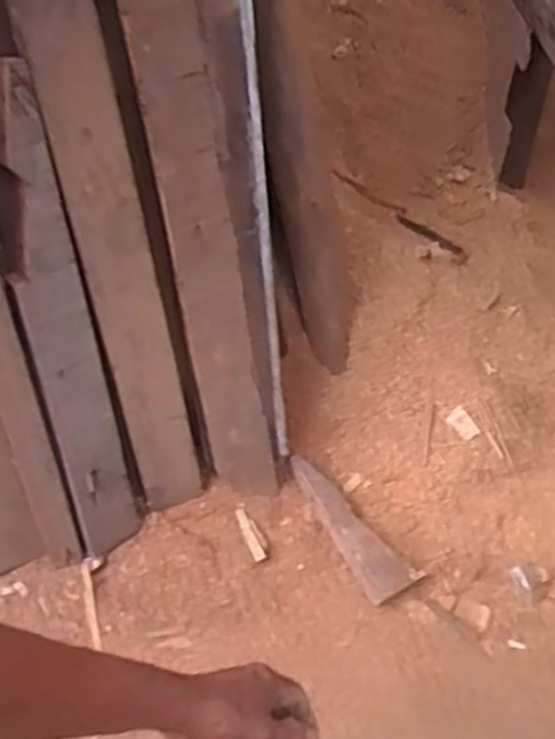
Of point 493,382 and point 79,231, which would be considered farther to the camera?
point 493,382

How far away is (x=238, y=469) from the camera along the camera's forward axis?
56.37 inches

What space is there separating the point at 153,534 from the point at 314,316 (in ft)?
1.67

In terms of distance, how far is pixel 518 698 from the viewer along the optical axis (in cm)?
136.2

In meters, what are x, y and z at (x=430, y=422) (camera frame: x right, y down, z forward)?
(0.309, 0.107, 1.574)

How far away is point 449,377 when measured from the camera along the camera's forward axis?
1601 millimetres

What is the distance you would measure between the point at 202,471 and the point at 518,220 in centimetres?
98.7

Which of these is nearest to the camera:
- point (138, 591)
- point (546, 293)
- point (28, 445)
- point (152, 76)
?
point (152, 76)

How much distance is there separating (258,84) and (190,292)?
0.33 metres

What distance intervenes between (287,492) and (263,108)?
0.70 m

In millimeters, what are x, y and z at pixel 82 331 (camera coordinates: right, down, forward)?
(-293, -58, 1148)

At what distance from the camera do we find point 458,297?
162.9 centimetres

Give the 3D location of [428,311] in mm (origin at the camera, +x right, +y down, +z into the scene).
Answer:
(309, -120, 1606)

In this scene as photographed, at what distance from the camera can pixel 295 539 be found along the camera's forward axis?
1.45 m

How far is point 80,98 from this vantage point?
3.369 ft

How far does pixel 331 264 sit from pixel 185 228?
37.5 centimetres

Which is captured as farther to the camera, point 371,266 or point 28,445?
point 371,266

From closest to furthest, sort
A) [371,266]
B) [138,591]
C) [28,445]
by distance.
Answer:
1. [28,445]
2. [138,591]
3. [371,266]

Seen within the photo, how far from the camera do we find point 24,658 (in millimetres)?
474

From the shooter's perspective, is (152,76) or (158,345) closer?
(152,76)

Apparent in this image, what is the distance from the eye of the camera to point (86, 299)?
1129 mm

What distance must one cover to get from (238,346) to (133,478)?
1.023 feet

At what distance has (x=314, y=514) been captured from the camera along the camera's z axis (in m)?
1.48
